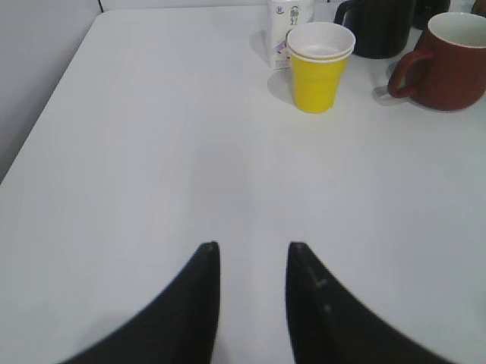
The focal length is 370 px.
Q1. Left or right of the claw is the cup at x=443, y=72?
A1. right

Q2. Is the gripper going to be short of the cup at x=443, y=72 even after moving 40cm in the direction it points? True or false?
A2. false

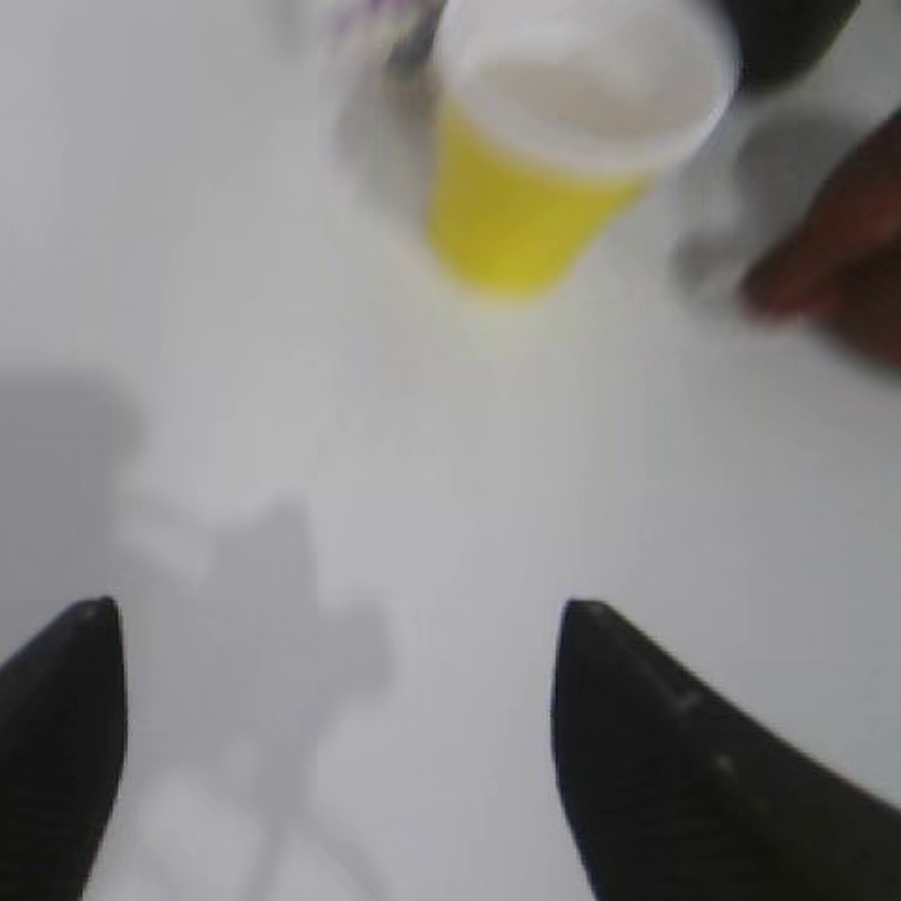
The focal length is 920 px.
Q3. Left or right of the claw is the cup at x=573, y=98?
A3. right

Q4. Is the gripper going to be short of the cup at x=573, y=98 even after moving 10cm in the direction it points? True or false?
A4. true

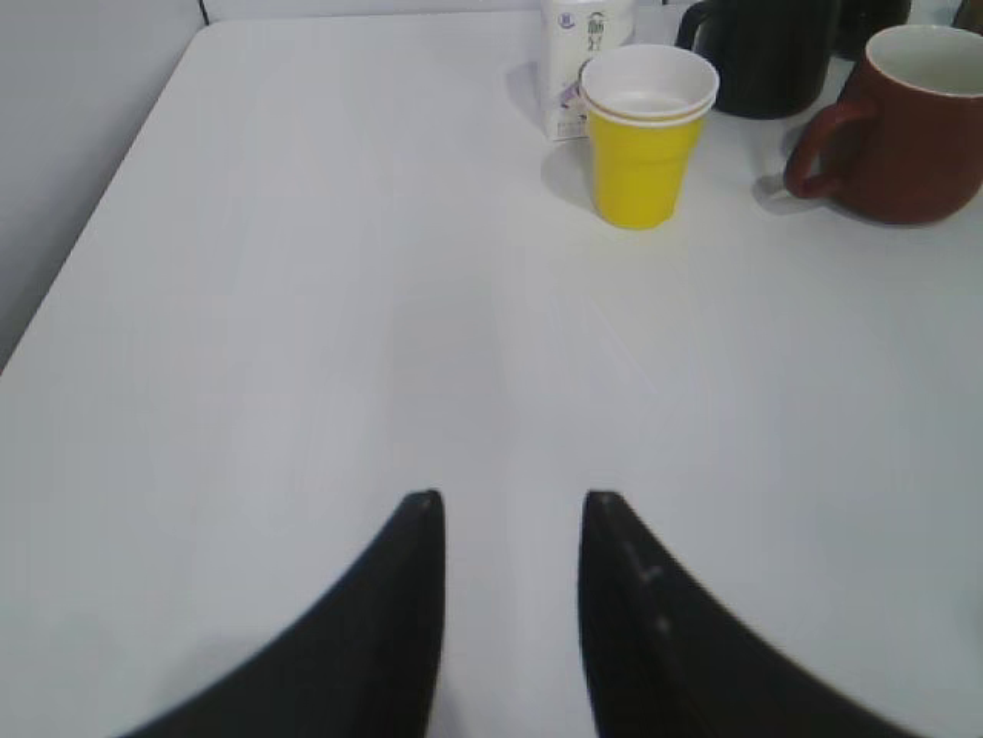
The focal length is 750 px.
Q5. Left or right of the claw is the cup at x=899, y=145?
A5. right

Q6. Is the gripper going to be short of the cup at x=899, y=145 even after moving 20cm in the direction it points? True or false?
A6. true

